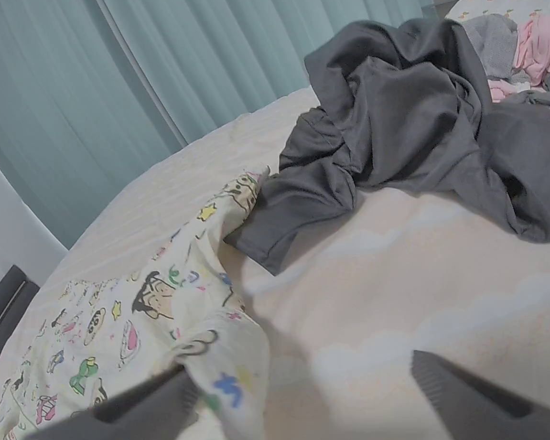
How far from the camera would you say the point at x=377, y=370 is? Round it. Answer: around 10 cm
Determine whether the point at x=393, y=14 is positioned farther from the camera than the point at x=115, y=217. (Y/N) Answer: Y
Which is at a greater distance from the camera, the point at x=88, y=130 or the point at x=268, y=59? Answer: the point at x=88, y=130
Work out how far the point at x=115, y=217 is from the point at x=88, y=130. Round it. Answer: around 111 cm
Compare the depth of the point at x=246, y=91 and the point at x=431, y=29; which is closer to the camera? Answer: the point at x=431, y=29
